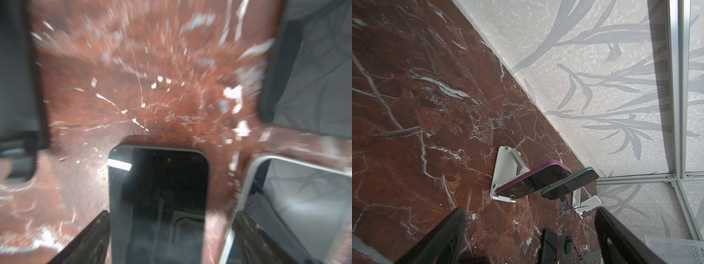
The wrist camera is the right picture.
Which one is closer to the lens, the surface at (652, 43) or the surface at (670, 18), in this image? Of the surface at (652, 43) and the surface at (670, 18), the shallower in depth is the surface at (670, 18).
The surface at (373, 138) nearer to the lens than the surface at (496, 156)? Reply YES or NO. YES
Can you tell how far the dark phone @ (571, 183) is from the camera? From where the picture was taken, the dark phone @ (571, 183) is about 37.2 cm away.
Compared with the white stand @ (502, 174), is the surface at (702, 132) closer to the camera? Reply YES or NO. NO
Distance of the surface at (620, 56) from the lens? From the lens, the surface at (620, 56) is about 39.3 cm away.
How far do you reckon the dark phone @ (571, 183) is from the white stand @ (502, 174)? As the crow flies, the dark phone @ (571, 183) to the white stand @ (502, 174) is 17.2 cm.
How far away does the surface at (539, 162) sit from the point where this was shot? From the lens, the surface at (539, 162) is about 47.1 cm away.
